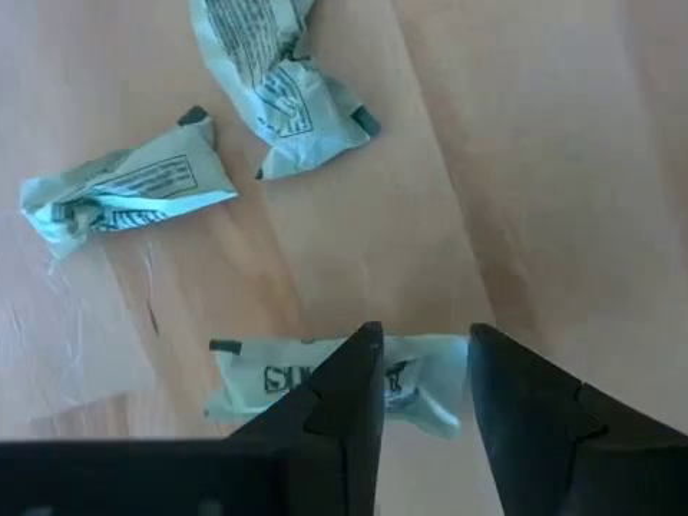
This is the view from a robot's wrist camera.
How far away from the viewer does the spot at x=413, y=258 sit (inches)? 4.4 in
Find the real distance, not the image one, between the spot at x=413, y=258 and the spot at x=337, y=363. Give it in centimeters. 3.9 cm
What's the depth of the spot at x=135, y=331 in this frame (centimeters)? 12.5 cm
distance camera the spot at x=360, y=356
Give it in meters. 0.086 m
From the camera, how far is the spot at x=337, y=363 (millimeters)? 83 mm
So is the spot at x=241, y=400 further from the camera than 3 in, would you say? yes
